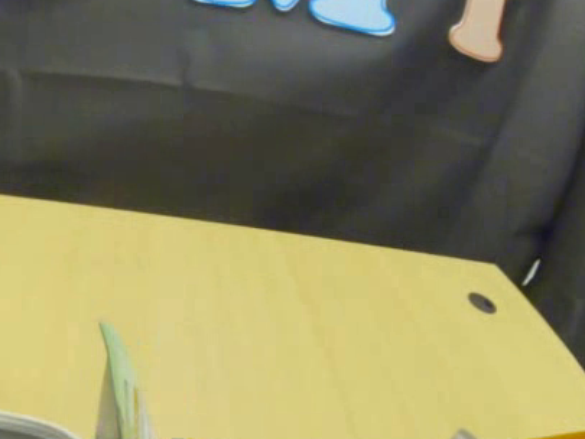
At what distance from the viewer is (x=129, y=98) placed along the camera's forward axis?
893 millimetres

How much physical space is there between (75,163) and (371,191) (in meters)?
0.678

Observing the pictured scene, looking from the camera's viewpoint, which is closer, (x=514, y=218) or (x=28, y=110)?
(x=28, y=110)

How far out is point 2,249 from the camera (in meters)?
0.542

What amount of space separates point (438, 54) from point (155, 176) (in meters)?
0.760

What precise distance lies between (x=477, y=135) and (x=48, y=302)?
1.072 m

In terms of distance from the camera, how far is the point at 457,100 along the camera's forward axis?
1081mm

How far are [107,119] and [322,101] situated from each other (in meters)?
0.469

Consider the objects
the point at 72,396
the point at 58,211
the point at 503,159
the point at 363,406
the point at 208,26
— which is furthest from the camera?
the point at 503,159

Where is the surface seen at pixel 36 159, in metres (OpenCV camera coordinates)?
(-0.534, -0.156, 0.868)

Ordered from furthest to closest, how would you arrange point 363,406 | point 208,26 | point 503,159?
point 503,159, point 208,26, point 363,406

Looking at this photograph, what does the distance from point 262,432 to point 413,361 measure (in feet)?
0.863

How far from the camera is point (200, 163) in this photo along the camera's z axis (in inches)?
38.72

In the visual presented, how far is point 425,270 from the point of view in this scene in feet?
2.838

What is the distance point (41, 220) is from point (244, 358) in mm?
408

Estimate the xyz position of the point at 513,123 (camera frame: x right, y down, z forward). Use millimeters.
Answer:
(624, -291, 1140)

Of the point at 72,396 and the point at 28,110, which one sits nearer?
the point at 72,396

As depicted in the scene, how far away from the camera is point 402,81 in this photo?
1030mm

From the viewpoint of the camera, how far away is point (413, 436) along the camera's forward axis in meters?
0.465

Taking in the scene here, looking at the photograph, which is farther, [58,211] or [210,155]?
[210,155]

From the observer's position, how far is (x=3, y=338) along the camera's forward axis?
0.404m

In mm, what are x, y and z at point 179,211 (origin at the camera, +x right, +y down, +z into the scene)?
(-250, -21, 1010)

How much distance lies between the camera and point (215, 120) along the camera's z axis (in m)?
0.961
